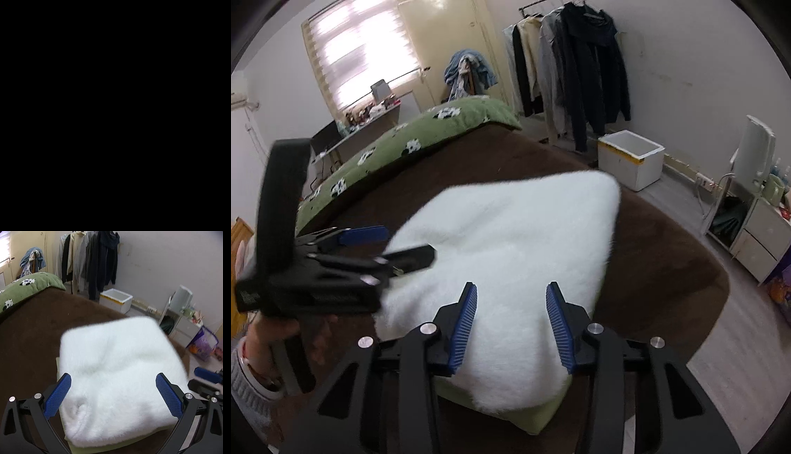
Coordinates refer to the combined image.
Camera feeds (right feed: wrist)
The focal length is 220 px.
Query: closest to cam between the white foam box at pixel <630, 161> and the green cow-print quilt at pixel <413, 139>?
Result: the green cow-print quilt
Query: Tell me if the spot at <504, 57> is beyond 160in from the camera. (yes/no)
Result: no
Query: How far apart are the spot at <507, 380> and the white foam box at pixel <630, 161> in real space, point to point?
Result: approx. 111.2cm
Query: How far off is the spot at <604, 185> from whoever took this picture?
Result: approx. 24.9cm
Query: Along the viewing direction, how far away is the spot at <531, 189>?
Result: approx. 29.4cm
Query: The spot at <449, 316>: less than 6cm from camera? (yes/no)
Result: no
